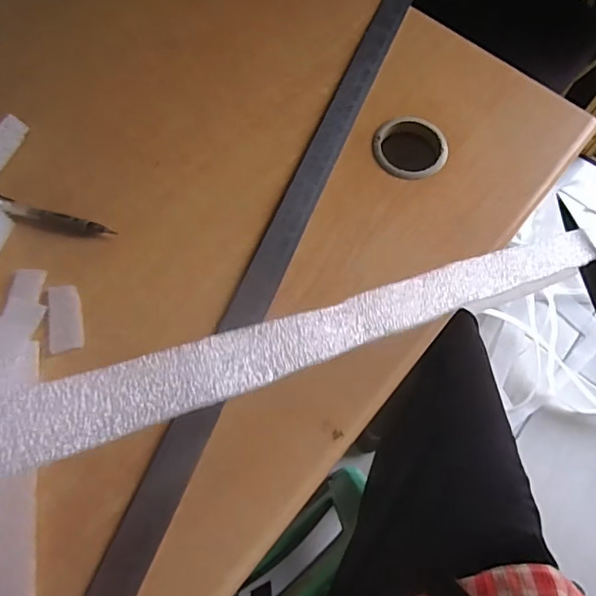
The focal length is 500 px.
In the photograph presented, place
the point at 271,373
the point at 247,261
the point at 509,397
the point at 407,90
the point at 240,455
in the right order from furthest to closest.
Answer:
the point at 509,397 → the point at 407,90 → the point at 247,261 → the point at 240,455 → the point at 271,373

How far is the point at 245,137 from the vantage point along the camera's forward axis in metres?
0.46

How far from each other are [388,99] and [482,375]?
0.35m

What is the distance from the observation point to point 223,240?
42.4 centimetres

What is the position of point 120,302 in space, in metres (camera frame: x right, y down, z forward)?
(-0.140, 0.002, 0.406)

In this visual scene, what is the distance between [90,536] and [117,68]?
400 mm

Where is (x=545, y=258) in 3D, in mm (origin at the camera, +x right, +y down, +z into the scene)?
(172, -28, 342)

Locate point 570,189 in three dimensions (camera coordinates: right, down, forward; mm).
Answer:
(718, -286, 1276)

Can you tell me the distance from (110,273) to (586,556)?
1.09m

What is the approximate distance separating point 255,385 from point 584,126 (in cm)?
42.0

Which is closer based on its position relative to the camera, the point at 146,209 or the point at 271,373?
the point at 271,373

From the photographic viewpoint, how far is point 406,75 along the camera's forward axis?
47.2 cm

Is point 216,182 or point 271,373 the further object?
point 216,182

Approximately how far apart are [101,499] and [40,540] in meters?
0.04

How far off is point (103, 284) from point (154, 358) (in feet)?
0.77

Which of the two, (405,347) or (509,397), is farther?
(509,397)

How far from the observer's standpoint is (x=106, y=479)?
360mm

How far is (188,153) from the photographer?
0.45 m

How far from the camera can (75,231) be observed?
0.42 m

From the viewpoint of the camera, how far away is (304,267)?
0.41 m

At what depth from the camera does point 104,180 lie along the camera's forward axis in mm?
443

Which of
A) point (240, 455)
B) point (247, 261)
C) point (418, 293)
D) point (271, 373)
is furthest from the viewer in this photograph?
point (247, 261)

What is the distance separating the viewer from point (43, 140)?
0.45m
